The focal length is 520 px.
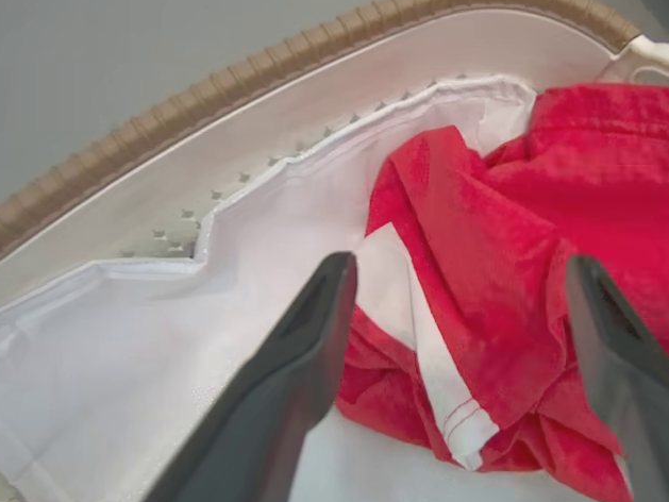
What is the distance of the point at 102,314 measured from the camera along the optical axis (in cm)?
23.7

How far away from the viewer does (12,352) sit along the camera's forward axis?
8.53 inches

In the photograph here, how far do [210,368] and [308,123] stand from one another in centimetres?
12.2

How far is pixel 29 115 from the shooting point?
0.345 m

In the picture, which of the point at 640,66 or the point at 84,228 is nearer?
the point at 640,66

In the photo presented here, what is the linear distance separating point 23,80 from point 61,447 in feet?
0.744

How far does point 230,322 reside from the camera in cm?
25.8

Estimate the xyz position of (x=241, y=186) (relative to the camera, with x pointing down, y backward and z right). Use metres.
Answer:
(-0.029, -0.247, -0.040)

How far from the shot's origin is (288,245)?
0.857 ft

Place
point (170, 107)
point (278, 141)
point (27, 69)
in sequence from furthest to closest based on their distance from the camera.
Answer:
point (27, 69), point (278, 141), point (170, 107)

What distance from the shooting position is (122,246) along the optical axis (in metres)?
0.232

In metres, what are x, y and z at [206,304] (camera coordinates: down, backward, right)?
(0.025, -0.257, -0.058)

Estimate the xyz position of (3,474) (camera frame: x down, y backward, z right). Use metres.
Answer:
(0.089, -0.226, -0.130)

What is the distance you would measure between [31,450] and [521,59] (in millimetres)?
259

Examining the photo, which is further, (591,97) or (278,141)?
(278,141)

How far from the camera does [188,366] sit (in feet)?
0.835

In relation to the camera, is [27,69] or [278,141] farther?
[27,69]

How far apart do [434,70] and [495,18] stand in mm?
36

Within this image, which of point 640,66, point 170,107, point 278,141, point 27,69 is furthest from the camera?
point 27,69

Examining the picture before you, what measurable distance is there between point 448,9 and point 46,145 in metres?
0.251

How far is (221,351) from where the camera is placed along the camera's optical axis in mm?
255

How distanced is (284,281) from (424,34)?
13.0 centimetres

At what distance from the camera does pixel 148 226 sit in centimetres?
23.4
